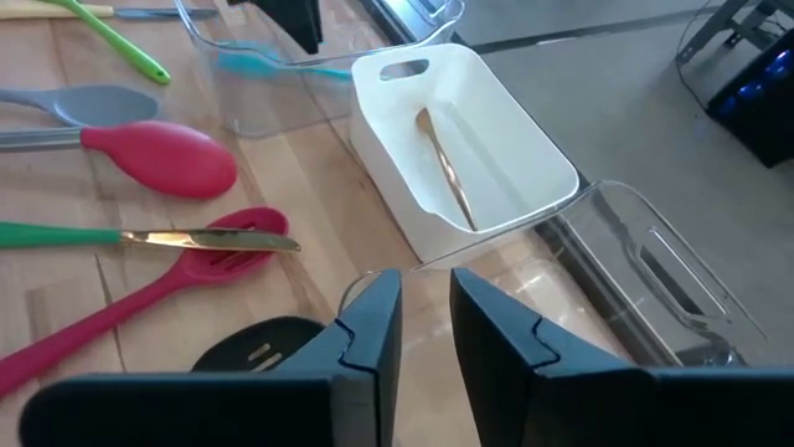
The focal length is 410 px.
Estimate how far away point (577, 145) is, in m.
1.854
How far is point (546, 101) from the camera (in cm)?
197.9
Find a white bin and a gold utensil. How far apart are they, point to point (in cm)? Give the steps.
White bin: at (514, 171), depth ≈ 39.7 cm
Gold utensil: at (423, 118), depth ≈ 43.7 cm
Offset across the image ≈ 10.6 cm
Depth offset = 43.7 - 39.7 = 4.0 cm
Straight-line distance = √(offset across the image² + depth offset²) = √(10.6² + 4.0²) = 11.3 cm
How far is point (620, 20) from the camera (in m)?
2.600
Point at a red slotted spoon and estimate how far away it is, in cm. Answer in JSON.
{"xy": [202, 267], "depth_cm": 29.8}
